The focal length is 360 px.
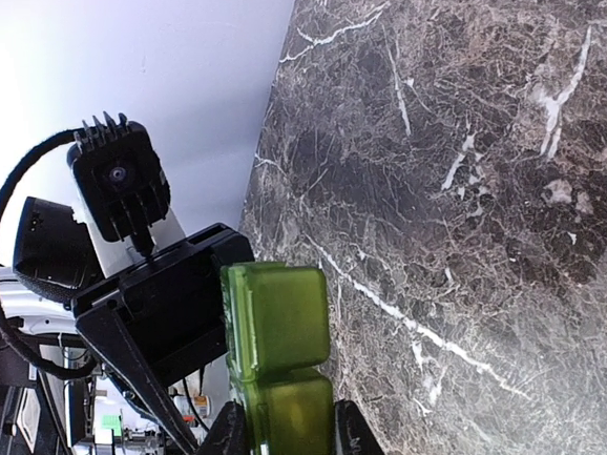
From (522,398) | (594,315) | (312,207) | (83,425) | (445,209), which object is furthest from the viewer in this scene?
(83,425)

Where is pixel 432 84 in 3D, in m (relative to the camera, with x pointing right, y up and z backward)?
(0.088, 0.097, -0.222)

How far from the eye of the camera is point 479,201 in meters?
0.183

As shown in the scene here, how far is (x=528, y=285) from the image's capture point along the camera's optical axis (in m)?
0.149

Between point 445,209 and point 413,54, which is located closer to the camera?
point 445,209

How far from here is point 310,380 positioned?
0.285ft

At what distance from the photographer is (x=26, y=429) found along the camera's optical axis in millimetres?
3064

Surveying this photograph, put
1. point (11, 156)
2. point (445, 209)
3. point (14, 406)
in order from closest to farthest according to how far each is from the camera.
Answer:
point (445, 209), point (11, 156), point (14, 406)

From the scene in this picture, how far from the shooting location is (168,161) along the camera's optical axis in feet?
1.958

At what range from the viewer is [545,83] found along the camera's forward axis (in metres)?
0.143

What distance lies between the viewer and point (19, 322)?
368 mm

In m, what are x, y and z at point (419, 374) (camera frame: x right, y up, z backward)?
(0.075, -0.093, -0.209)

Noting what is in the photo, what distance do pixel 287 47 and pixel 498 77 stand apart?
40.1cm

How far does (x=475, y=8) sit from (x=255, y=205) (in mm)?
437

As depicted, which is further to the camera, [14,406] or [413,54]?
[14,406]

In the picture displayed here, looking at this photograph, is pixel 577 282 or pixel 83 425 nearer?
pixel 577 282

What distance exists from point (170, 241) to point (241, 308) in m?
0.127

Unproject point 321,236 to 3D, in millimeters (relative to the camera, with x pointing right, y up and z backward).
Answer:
(18, -9, -350)

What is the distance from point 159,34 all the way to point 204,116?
0.533 feet

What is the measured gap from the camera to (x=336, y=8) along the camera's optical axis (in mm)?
361

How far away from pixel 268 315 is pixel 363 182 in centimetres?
22.2

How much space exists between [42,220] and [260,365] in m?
0.189

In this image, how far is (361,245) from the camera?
287mm
